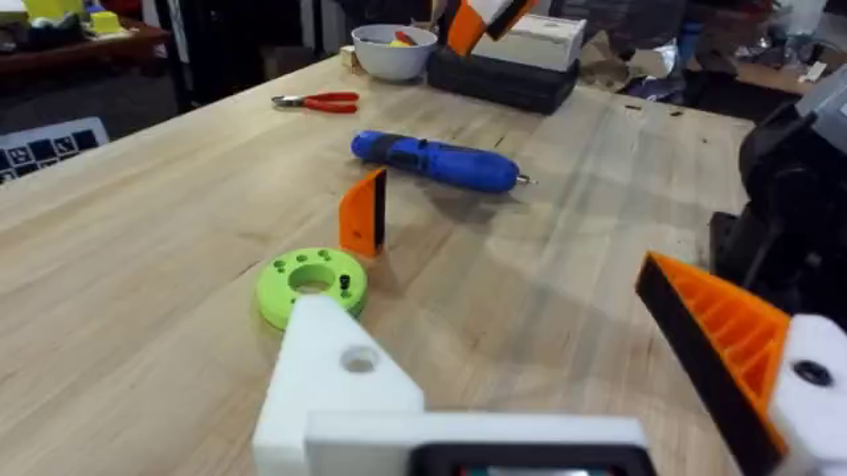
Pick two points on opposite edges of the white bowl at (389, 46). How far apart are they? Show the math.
Actual size ≈ 12.9 cm
Edge pixels: (355, 52), (430, 52)
Size in pixels = 430 - 355 = 75 px
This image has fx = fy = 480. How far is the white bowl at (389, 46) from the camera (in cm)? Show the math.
Distance = focal length * actual size / size in pixels = 480 * 12.9 / 75 = 82.6 cm
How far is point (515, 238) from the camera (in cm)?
49.6
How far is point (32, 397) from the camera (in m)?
0.313
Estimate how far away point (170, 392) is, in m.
0.323
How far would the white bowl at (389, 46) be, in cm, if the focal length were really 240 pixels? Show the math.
Distance = focal length * actual size / size in pixels = 240 * 12.9 / 75 = 41.3 cm
